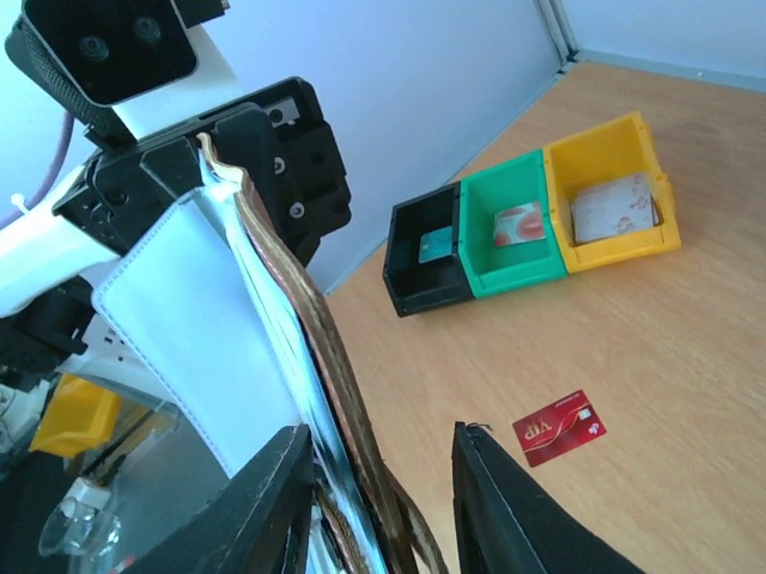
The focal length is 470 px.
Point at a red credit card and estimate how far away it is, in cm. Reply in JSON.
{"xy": [567, 423], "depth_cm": 48.9}
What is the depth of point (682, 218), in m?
0.540
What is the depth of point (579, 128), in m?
0.718
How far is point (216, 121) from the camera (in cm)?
17.8
